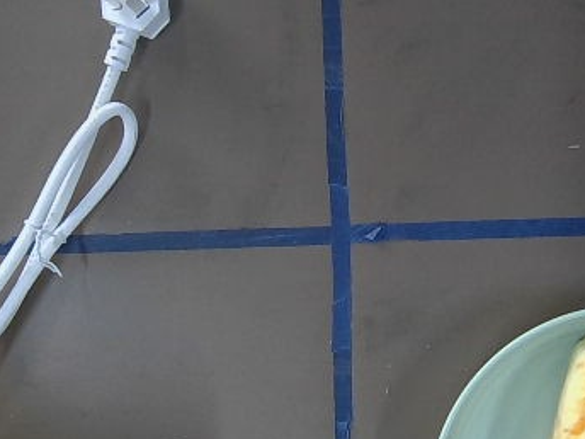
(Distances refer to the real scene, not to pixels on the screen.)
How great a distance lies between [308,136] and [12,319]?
185 mm

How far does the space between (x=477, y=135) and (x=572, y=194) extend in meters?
0.06

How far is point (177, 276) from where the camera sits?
0.42 m

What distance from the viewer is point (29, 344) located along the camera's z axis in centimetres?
42.6

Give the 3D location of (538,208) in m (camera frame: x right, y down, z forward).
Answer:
(0.130, -0.006, 0.415)

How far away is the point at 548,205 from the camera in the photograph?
16.31 inches

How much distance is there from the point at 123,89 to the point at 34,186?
6.9 cm

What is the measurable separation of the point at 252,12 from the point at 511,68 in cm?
13.7

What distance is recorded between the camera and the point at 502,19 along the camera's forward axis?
0.41 metres

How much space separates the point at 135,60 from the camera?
420mm

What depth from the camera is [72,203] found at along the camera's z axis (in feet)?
1.38

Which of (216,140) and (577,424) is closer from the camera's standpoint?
(577,424)

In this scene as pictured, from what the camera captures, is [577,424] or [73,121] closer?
[577,424]

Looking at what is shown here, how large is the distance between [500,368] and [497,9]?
18.5 cm

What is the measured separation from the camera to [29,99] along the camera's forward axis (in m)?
0.42

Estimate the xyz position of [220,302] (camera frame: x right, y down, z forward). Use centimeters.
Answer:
(-3.9, 4.4, 42.2)

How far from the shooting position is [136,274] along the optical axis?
42.3 centimetres

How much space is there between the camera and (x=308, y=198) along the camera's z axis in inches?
16.48

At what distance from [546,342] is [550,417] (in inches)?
1.72

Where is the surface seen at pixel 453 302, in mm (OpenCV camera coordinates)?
(86, 44, 418)
